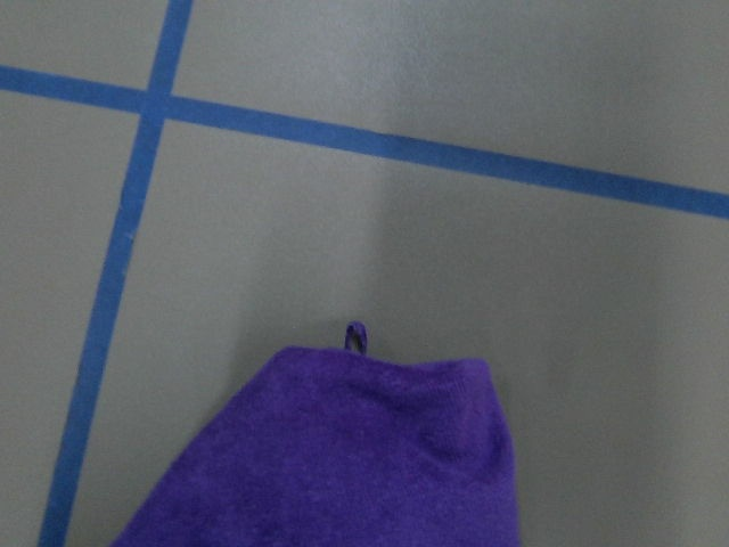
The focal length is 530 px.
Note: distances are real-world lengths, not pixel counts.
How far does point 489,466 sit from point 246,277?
0.365ft

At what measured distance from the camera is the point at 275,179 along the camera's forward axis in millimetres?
208

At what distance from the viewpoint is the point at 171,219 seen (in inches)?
8.12

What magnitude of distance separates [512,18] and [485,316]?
0.398 feet

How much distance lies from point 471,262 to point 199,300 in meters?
0.11

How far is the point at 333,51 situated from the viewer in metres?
0.21

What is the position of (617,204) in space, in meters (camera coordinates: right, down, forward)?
(0.099, -0.026, 0.208)

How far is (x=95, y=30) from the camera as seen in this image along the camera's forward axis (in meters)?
0.21

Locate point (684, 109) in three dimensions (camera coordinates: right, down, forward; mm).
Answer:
(128, -65, 211)

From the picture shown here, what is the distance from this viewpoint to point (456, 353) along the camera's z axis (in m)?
0.20

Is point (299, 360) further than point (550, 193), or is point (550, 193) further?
point (550, 193)

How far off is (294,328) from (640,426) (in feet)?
0.45

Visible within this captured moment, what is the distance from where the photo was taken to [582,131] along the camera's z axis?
210 mm

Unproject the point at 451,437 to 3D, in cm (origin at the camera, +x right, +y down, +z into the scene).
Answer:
(2.8, 5.4, 17.3)

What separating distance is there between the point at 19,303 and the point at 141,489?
3.37 inches

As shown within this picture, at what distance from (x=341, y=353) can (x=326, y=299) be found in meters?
0.03

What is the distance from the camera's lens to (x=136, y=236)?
0.675ft

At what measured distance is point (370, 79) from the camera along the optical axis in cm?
21.2

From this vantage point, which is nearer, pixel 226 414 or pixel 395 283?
pixel 226 414

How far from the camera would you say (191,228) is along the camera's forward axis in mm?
206

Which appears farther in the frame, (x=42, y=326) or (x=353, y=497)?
(x=42, y=326)
